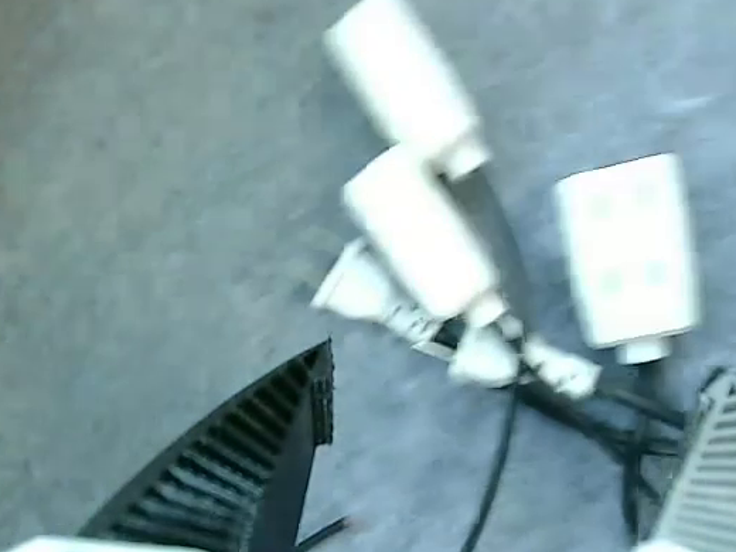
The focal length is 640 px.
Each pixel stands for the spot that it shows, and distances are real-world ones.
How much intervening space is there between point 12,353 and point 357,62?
0.180m

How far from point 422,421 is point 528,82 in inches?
4.49

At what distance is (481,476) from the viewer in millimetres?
212

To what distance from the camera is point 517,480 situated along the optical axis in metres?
0.209

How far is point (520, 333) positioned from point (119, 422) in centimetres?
15.7

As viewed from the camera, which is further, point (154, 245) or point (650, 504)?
point (154, 245)

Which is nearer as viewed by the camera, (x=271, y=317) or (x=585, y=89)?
(x=585, y=89)

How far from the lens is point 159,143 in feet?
0.763

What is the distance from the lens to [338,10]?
0.212 metres

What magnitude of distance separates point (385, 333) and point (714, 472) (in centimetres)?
13.3

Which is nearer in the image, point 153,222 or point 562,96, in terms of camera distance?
point 562,96

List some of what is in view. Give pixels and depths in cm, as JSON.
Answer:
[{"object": "white plugs", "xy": [416, 232], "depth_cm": 17.9}, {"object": "socket block", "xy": [629, 254], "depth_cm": 17.5}]

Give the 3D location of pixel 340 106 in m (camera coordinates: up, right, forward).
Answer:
(0.057, -0.009, 0.214)

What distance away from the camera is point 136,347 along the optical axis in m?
0.241

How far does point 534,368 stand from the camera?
188mm

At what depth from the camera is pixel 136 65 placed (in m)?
0.232

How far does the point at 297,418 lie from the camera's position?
0.110m

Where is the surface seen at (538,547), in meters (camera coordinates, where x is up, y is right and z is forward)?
(-0.088, 0.055, 0.209)
